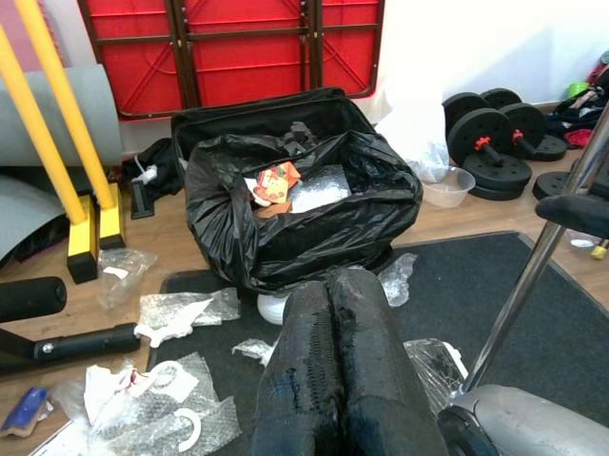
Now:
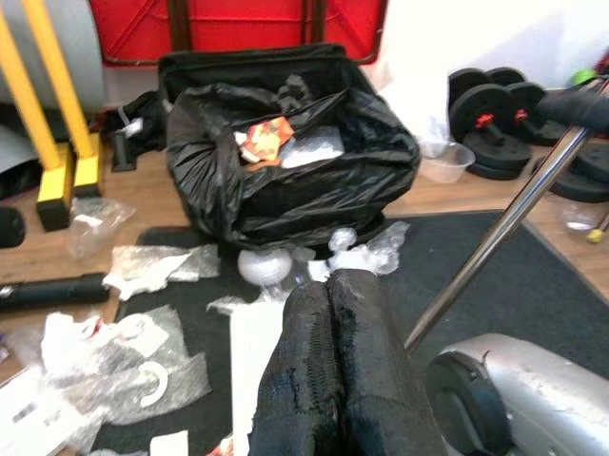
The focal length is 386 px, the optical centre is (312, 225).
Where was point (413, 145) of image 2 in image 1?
[414, 182]
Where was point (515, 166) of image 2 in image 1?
[515, 187]
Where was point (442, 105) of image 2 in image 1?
[440, 131]
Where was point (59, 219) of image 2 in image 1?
[88, 271]
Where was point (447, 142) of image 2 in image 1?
[448, 167]
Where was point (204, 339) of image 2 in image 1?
[231, 383]
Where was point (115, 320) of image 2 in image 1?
[147, 368]
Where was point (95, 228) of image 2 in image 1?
[123, 280]
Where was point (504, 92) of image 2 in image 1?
[499, 115]
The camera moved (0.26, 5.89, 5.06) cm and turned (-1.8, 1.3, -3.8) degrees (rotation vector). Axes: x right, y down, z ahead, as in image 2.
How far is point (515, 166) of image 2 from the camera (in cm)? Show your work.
Same point in image 1: (515, 187)
Lens distortion: small
Corrected for the turn = (515, 187) rotated by (1.8, -1.3, 3.8) degrees = (507, 188)
Disparity in y = 188 - 166 = 22 px
Pixels from centre = 188 - 225 = -37 px
Depth = (focal length * move down - pixels from centre * move ahead) / disparity = (386 * 5.89 - (-37) * 5.06) / 22 = (2273.54 - (-187.22)) / 22 = 2460.76 / 22 = 111.9 cm
